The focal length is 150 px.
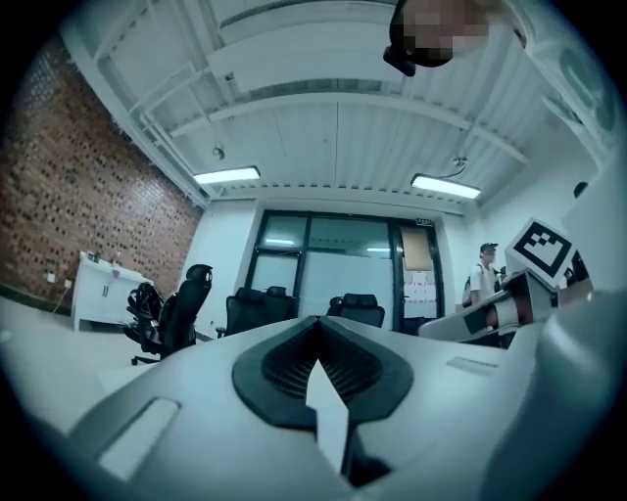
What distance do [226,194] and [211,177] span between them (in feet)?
3.03

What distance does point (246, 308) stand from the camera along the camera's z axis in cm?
151.3

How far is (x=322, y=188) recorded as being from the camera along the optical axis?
251.9cm

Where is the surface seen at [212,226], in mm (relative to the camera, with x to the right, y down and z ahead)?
(-2018, -382, 2528)

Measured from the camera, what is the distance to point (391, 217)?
2.65 metres

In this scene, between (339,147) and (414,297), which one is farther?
(414,297)

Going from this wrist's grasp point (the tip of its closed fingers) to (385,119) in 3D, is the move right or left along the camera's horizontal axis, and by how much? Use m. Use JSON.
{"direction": "right", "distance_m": 0.785}

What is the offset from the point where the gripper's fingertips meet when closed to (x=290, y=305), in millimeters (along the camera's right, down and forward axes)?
(-378, 835, 1968)

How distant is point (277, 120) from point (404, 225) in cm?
269.9

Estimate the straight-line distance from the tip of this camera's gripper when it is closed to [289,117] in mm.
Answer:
2049

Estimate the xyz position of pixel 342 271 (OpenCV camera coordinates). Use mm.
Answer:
(445, 423, 2393)

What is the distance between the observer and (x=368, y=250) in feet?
8.19

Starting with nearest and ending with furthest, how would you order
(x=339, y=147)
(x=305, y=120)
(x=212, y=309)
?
(x=305, y=120), (x=339, y=147), (x=212, y=309)

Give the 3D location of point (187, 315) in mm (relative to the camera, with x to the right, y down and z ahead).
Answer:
(-986, 539, 864)

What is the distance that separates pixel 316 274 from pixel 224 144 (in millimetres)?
2492

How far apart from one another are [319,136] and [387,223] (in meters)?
1.94

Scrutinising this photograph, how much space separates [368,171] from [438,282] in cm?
226.6

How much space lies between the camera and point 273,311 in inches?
77.31

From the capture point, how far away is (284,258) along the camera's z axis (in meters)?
2.52

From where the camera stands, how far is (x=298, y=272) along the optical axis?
7.763ft

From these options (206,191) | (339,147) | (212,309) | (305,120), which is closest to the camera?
(305,120)

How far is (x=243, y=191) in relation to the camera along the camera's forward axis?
105.08 inches

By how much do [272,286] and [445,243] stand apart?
10.219 ft

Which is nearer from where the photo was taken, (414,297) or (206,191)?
(414,297)

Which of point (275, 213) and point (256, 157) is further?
point (275, 213)

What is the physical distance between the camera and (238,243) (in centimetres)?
233.8

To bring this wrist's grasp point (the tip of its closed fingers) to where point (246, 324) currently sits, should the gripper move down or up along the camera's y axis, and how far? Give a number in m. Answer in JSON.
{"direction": "down", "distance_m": 0.794}
